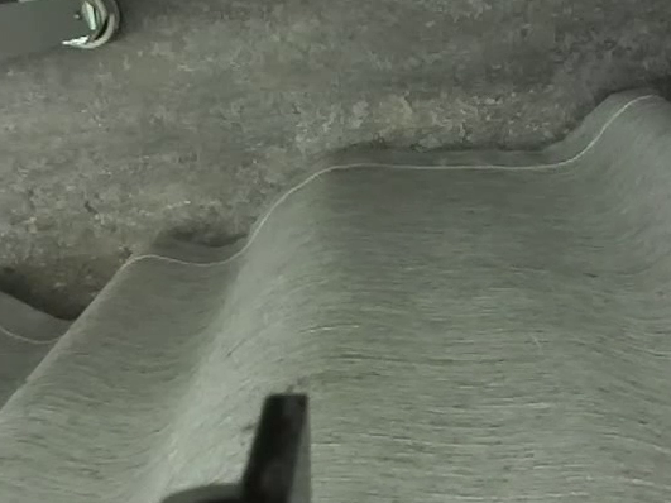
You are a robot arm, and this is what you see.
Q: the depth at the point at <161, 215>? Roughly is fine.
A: about 1.4 meters
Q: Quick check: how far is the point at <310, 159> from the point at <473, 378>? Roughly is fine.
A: about 0.8 meters
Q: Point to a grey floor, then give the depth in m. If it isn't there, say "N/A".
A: <386, 14>, 1.3 meters
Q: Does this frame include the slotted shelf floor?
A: no
